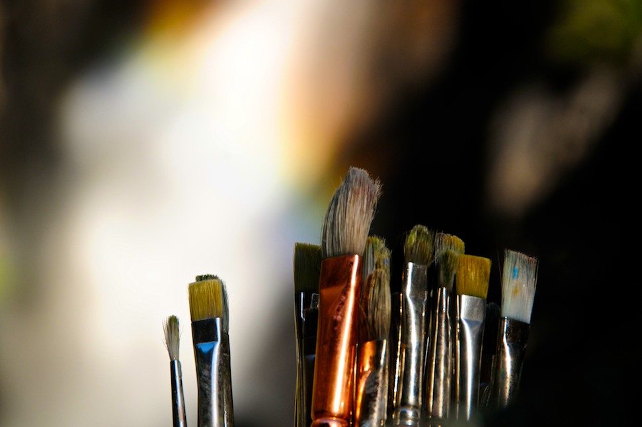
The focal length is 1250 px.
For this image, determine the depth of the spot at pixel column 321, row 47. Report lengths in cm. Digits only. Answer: 46.5
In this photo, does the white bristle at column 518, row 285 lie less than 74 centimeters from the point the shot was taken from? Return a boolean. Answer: true
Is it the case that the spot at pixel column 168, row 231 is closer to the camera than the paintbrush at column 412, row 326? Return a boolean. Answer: false
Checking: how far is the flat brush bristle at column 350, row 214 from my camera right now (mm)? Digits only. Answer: 382
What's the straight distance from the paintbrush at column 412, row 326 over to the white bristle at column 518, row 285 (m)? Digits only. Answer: 0.036
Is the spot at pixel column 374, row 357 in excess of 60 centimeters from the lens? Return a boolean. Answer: false
